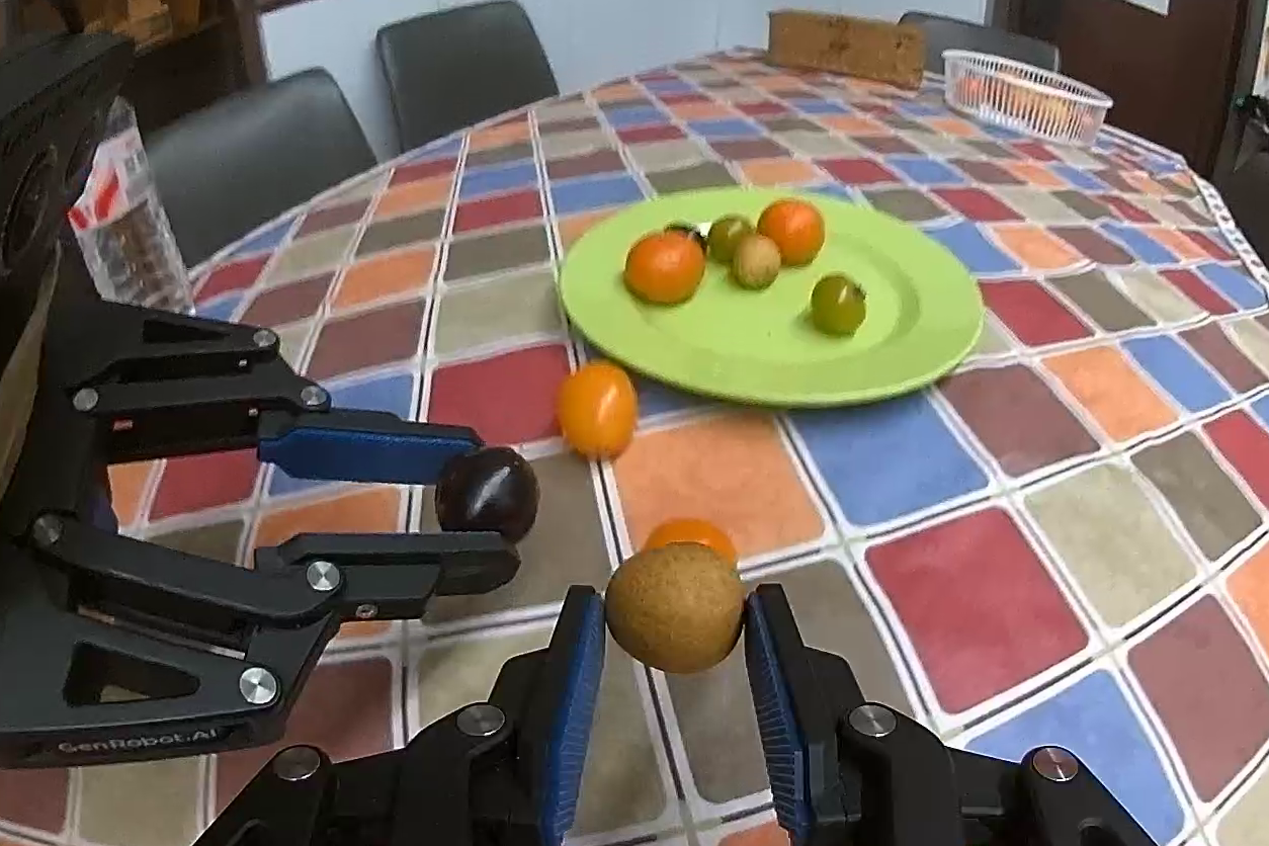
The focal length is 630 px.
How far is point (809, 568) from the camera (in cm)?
20.3
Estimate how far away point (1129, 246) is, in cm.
41.5
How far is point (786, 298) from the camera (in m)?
0.320
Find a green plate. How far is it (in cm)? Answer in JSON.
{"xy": [919, 335], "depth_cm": 27.8}
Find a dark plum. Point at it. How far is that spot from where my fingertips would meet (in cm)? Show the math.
Where the fingertips would meet: at (679, 606), depth ≈ 12.9 cm
Dark plum: at (486, 489), depth ≈ 14.1 cm
Ahead = object depth − fingertip depth = 14.1 − 12.9 = 1.2 cm
Right of the fingertips ≈ -4.5 cm
Down from the fingertips ≈ -2.4 cm
Total distance = √(ahead² + right² + down²) = √(1.2² + (-4.5)² + (-2.4)²) = 5.2 cm
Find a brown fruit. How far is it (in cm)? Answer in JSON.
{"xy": [673, 610], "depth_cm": 11.5}
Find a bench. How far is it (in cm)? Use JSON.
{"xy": [1020, 578], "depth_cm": 19.5}
